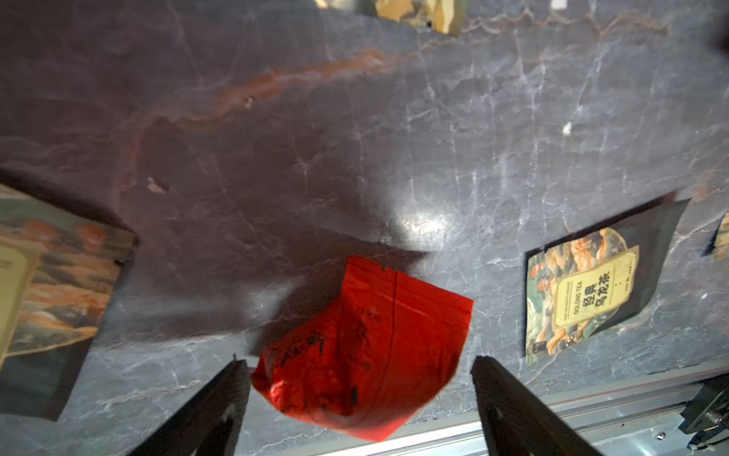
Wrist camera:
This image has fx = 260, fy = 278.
Quick one: is the red sachet under 1 inch wide? Write 1 for yes and 0 for no.
0
camera to the red sachet distance pls
3.2 inches
